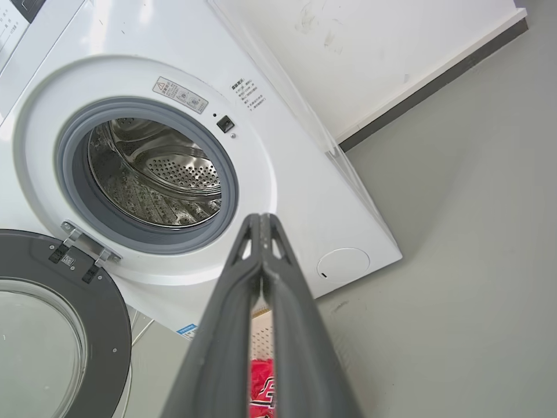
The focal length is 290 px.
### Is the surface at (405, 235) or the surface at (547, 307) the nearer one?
the surface at (547, 307)

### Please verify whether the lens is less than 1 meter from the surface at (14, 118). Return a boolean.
true

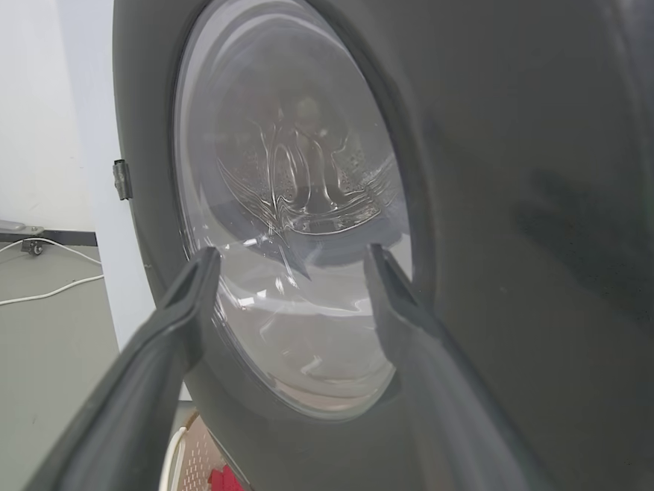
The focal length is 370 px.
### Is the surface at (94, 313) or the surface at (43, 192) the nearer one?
the surface at (94, 313)

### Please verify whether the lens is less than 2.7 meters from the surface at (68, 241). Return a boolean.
true

